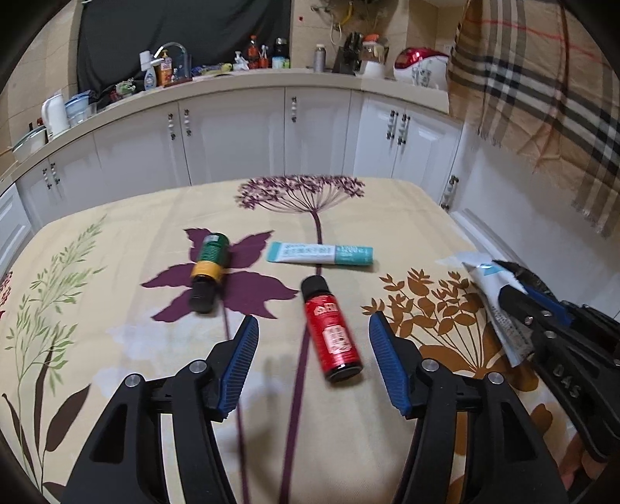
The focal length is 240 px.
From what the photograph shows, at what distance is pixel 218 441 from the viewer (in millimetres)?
96

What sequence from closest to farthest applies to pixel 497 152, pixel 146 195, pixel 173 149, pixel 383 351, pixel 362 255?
pixel 383 351 < pixel 362 255 < pixel 146 195 < pixel 497 152 < pixel 173 149

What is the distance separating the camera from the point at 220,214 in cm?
24.8

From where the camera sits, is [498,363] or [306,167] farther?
[306,167]

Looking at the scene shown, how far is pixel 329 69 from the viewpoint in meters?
1.113

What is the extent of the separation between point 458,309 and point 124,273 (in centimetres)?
30.4

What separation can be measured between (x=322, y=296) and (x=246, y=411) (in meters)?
0.086

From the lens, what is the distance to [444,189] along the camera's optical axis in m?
0.591

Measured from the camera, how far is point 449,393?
0.059 meters

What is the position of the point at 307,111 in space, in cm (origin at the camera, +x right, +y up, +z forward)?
(-2.5, 62.9, 86.5)

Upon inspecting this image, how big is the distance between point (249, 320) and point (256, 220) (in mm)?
152

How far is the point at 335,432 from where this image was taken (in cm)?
10.5

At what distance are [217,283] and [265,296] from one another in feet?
0.120

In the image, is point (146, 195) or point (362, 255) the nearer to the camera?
point (362, 255)

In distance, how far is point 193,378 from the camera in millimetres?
67

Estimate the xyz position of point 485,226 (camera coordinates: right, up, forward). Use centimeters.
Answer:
(44.0, 8.7, 48.6)

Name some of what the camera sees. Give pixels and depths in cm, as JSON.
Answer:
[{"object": "red bottle", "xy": [333, 330], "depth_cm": 13.1}]

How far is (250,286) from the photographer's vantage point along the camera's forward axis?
0.585ft
